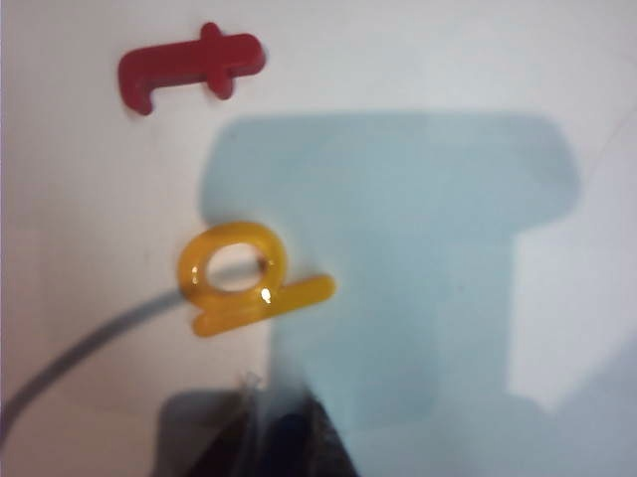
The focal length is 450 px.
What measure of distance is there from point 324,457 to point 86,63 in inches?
3.75

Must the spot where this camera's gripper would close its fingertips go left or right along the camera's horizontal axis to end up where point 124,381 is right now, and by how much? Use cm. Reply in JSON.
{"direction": "left", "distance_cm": 3.6}

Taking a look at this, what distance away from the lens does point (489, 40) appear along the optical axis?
97 mm

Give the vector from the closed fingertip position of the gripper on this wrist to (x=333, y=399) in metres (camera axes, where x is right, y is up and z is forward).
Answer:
(0.011, 0.001, 0.006)

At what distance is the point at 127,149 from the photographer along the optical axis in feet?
0.330

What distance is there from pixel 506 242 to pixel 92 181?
9.2 cm

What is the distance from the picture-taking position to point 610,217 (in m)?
0.098

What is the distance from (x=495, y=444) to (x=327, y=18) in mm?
101

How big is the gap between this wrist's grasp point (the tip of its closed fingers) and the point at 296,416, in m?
0.007

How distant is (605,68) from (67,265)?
0.125 metres

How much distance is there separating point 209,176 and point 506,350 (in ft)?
0.249

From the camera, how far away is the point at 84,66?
100 mm

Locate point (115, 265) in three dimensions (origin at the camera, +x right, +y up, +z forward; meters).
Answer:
(-0.047, -0.006, 0.102)

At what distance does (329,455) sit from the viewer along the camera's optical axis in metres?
0.079

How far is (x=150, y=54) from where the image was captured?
9.7cm

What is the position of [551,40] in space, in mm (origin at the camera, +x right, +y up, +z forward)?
(49, 42, 97)

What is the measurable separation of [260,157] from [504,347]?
68 mm

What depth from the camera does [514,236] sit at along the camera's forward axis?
99 millimetres

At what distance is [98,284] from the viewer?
0.102m

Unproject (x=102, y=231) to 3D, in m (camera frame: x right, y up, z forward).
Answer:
(-0.050, 0.001, 0.101)

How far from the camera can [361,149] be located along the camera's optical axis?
9.9 cm
